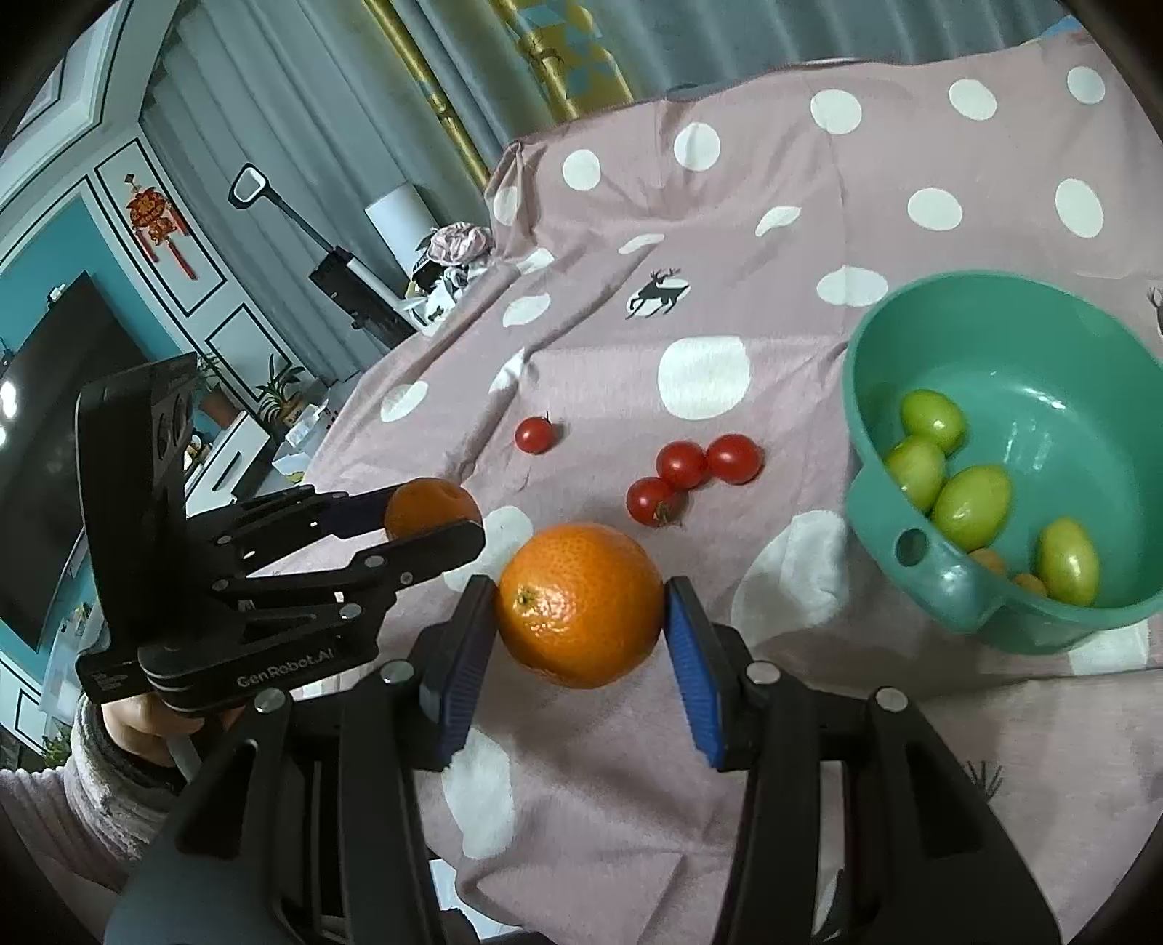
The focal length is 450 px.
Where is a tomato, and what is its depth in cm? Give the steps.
Pixel: (736, 461)
Edge pixels: (711, 443), (757, 474)
Size in pixels = √((757 - 711)² + (474 - 443)²) = 55 px
Actual size ≈ 3.1 cm
Distance = focal length · actual size / size in pixels = 450 · 3.1 / 55 = 25.4 cm
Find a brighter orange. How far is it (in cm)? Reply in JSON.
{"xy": [579, 602], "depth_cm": 10.2}
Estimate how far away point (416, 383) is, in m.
0.536
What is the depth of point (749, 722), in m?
0.066
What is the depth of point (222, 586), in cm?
11.2
